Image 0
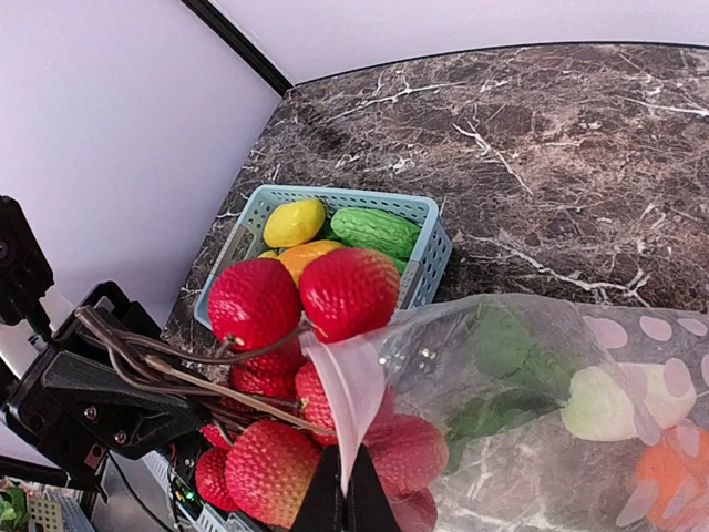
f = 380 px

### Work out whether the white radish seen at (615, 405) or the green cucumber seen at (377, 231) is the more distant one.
the green cucumber

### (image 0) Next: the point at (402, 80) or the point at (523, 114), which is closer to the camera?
the point at (523, 114)

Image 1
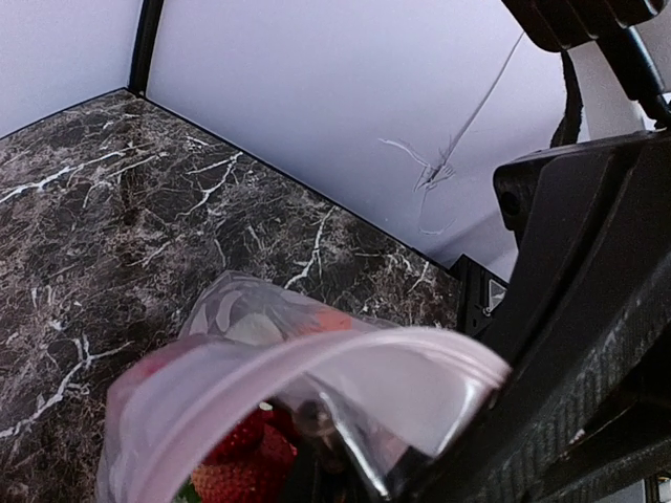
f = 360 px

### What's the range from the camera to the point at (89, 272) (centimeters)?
31.0 centimeters

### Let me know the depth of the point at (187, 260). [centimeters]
37.3 centimeters

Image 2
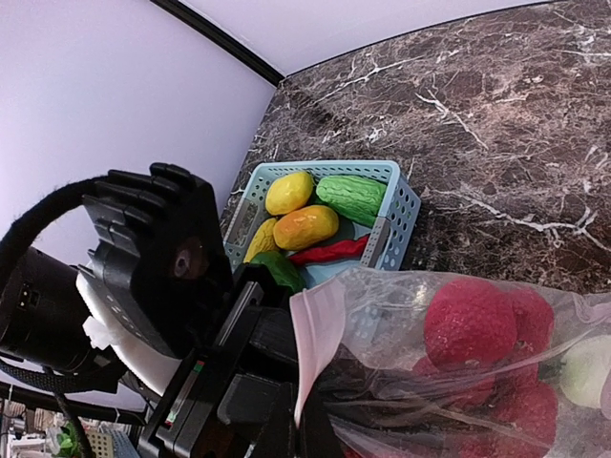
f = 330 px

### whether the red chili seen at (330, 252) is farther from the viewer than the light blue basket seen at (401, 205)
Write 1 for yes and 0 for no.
1

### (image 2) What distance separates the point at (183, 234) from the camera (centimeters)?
7.6 centimeters

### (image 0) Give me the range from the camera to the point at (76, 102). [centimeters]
52.0 centimeters

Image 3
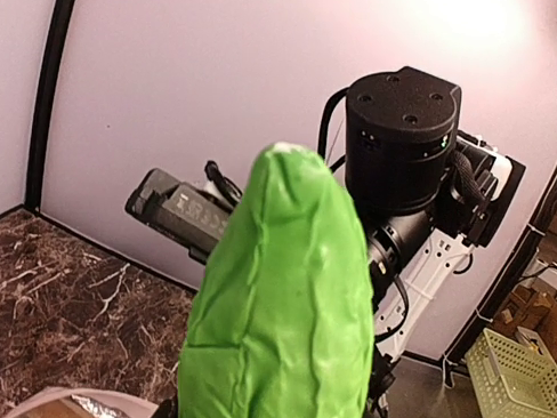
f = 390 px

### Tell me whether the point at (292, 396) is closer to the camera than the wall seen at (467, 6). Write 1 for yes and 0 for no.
1

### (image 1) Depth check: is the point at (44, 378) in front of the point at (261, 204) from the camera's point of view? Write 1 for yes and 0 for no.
1

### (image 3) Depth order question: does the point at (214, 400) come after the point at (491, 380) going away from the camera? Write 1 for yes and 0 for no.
0

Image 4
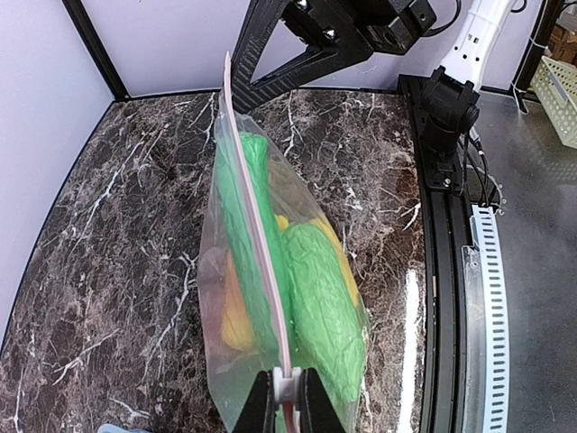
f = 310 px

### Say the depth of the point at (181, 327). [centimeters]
38.9 centimeters

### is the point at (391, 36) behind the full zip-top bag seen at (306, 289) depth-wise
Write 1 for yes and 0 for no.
0

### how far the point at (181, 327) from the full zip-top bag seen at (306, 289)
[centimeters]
27.8 centimeters

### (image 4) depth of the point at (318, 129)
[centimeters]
53.9 centimeters

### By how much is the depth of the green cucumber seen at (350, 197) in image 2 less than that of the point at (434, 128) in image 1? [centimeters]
11.7 centimeters

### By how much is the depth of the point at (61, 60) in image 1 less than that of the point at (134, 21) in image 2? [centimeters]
20.1 centimeters

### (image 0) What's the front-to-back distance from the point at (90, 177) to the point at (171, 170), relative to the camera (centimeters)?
12.4 centimeters

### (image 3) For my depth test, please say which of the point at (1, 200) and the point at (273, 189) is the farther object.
the point at (1, 200)

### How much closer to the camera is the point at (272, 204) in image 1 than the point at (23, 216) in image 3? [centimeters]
22.0 centimeters

